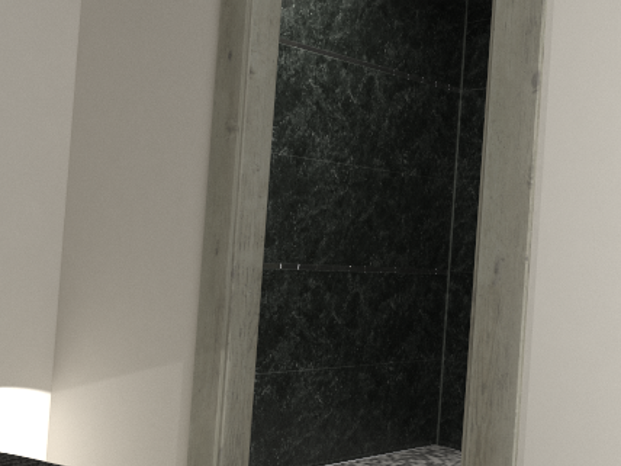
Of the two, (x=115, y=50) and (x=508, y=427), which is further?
(x=115, y=50)

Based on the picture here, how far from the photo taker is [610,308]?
11.4 feet

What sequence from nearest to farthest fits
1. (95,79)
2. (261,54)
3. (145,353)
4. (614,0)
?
(614,0)
(261,54)
(145,353)
(95,79)

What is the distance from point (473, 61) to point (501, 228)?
13.6 ft

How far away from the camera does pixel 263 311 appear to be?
6441 millimetres

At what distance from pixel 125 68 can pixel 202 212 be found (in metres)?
0.77

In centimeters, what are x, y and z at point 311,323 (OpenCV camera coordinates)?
(1, 47, 675)

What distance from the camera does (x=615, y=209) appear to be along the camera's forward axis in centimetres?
348

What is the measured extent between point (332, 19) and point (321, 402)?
2.03 metres

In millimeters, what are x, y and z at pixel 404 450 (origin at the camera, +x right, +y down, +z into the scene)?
(555, 1286, 7523)

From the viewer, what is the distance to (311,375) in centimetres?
677

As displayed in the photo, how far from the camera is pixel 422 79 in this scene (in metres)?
7.47

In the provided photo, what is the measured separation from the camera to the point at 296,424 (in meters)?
6.70

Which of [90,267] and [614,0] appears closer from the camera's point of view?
[614,0]

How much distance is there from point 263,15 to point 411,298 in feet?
10.4

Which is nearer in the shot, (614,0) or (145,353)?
(614,0)

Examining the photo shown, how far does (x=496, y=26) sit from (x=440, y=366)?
429 cm

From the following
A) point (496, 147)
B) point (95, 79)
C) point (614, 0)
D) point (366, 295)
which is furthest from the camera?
point (366, 295)

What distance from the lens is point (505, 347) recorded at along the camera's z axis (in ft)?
12.1

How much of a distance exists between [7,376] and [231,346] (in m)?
1.10

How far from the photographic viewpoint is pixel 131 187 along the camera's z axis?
5097mm

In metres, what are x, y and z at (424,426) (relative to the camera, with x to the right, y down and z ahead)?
(0.69, 1.17, 7.69)

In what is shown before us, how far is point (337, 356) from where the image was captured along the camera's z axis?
6.95 meters
